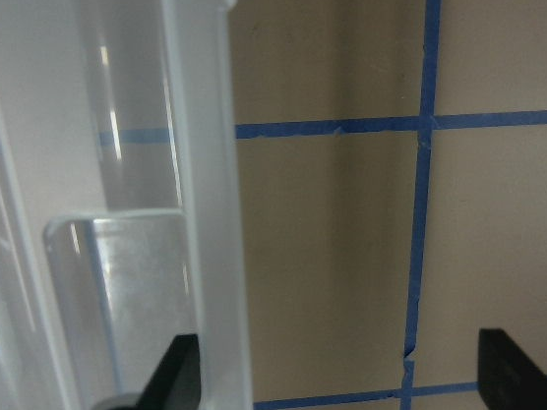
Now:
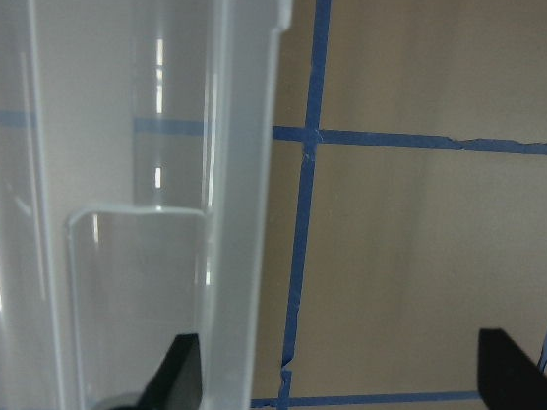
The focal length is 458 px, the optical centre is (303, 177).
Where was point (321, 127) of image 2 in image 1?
[436, 113]
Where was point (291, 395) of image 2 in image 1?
[415, 385]
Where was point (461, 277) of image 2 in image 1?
out of view
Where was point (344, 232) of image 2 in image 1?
[463, 218]
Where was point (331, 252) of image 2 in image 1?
[450, 239]
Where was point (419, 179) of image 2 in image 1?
[538, 156]
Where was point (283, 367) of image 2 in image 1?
[406, 357]
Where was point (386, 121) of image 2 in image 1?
[502, 100]
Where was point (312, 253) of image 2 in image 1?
[431, 242]
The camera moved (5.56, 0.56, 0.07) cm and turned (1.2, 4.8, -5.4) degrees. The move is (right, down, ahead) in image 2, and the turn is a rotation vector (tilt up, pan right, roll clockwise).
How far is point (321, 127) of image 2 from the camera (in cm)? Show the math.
Match in image 1: (436, 113)
Lens distortion: small
Corrected for the turn = (436, 113) rotated by (-1.2, -4.8, 5.4) degrees = (400, 135)
Shift in x = 400 - 321 = 79 px
Pixels from centre = 400 - 303 = 97 px
Depth = (focal length * move right - pixels from centre * move ahead) / shift = (458 * 5.56 - 97 * 0.07) / 79 = (2546.48 - 6.79) / 79 = 2539.69 / 79 = 32.1 cm
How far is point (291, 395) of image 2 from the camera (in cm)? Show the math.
Match in image 1: (415, 385)
Lens distortion: small
Corrected for the turn = (415, 385) rotated by (-1.2, -4.8, 5.4) degrees = (356, 401)
Shift in x = 356 - 291 = 65 px
Pixels from centre = 356 - 303 = 53 px
Depth = (focal length * move right - pixels from centre * move ahead) / shift = (458 * 5.56 - 53 * 0.07) / 65 = (2546.48 - 3.71) / 65 = 2542.77 / 65 = 39.1 cm
